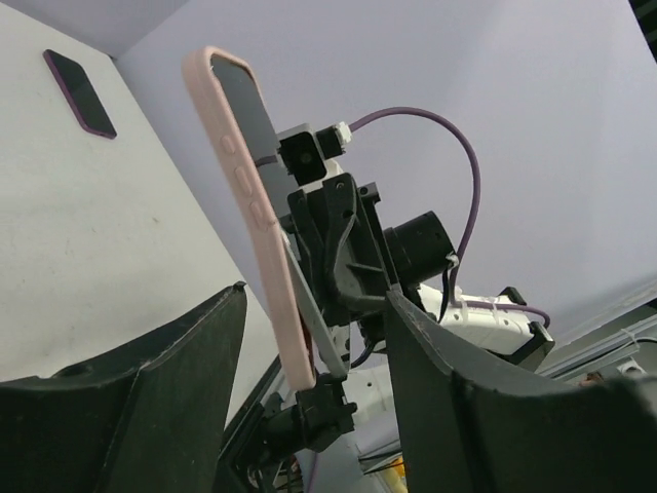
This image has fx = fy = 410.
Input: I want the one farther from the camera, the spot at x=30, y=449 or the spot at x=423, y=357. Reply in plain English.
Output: Of the spot at x=30, y=449 and the spot at x=423, y=357, the one sitting further away is the spot at x=423, y=357.
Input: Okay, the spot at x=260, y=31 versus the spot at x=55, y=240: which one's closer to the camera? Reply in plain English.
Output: Looking at the spot at x=260, y=31 and the spot at x=55, y=240, the camera sits closer to the spot at x=55, y=240.
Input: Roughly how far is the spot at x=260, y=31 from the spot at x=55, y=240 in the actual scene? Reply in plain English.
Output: The straight-line distance between the spot at x=260, y=31 and the spot at x=55, y=240 is 23.4 inches.
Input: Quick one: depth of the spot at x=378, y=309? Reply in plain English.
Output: Relative to the camera, the spot at x=378, y=309 sits at a depth of 9.8 inches.
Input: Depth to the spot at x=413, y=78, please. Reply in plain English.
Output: The distance from the camera to the spot at x=413, y=78 is 31.7 inches.
